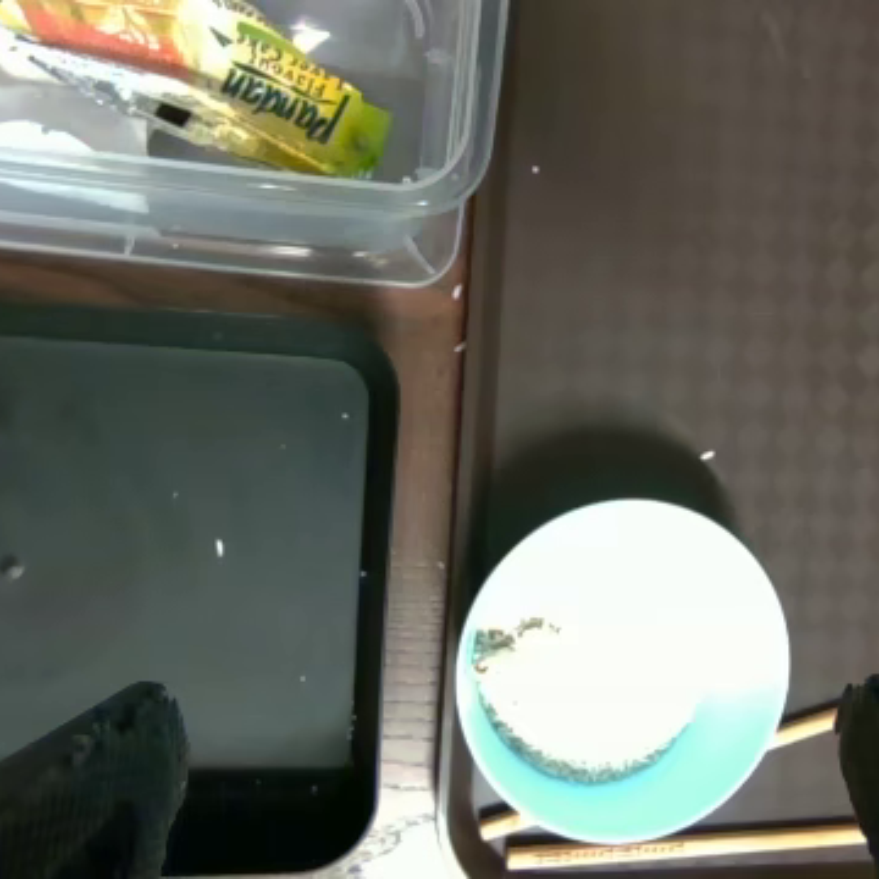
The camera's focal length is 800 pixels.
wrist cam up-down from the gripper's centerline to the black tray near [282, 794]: Down 18.0 cm
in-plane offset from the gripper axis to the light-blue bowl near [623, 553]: Right 4.5 cm; down 10.1 cm
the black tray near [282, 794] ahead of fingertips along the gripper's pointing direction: 13.8 cm
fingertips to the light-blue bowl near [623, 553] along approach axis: 18.5 cm
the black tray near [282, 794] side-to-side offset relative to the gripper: Left 8.5 cm
